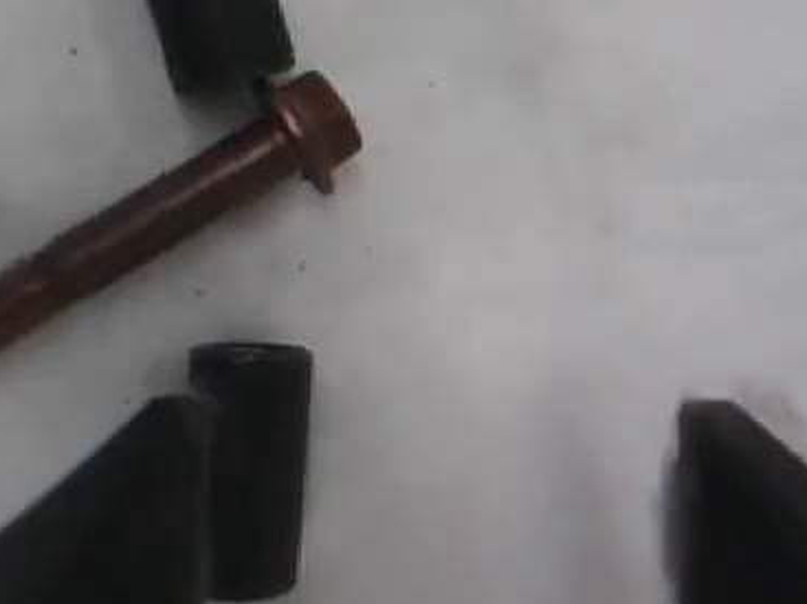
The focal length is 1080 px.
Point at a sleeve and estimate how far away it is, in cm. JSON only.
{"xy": [253, 466], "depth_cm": 15.2}
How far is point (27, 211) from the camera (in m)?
0.150
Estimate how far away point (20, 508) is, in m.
0.153
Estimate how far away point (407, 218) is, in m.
0.172
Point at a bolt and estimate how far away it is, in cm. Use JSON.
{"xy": [106, 240], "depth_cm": 14.8}
